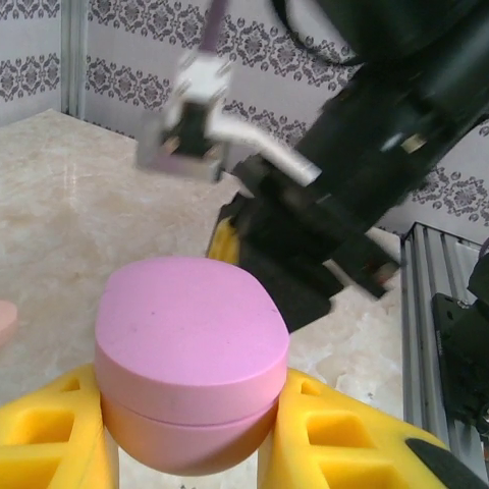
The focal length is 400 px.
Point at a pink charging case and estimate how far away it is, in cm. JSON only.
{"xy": [194, 340], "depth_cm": 7.5}
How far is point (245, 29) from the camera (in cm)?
67.3
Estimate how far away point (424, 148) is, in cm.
17.5
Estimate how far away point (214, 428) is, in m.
0.069
